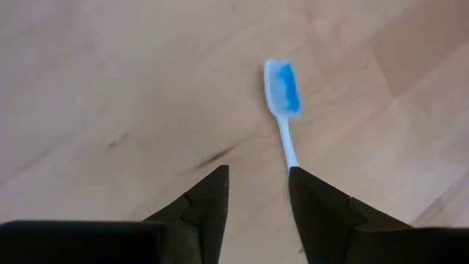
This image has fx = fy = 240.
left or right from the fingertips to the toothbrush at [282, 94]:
right
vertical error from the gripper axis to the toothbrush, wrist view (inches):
up: 1.2
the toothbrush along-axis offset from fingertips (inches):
1.6
